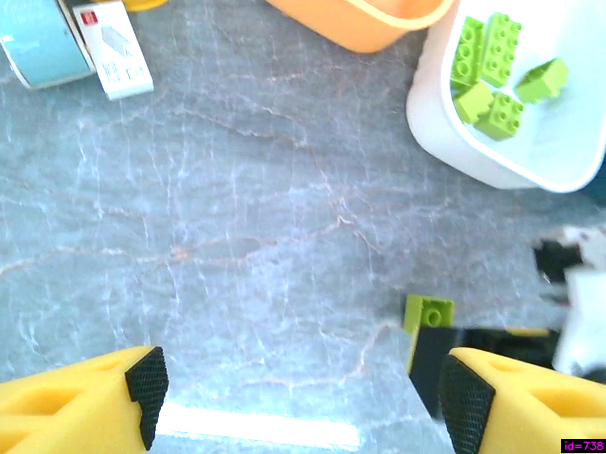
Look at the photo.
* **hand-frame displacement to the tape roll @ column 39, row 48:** left 14.3 cm; up 7.2 cm; forward 14.9 cm
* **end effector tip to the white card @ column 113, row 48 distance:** 23.7 cm
